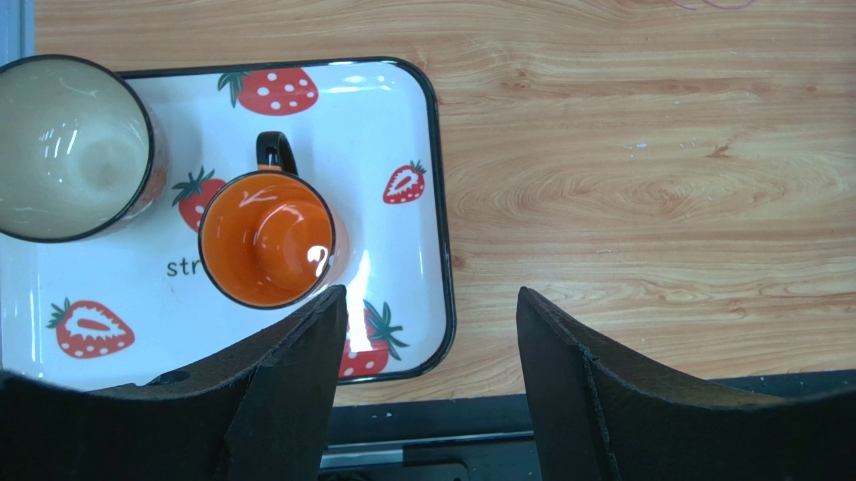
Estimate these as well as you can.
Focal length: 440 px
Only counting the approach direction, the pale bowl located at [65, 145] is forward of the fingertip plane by 18.9 centimetres.
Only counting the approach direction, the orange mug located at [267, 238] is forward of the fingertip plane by 14.9 centimetres.
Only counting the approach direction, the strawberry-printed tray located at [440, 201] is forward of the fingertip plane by 18.0 centimetres.
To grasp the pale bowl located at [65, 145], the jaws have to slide left.
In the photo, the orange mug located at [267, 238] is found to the left of the gripper.
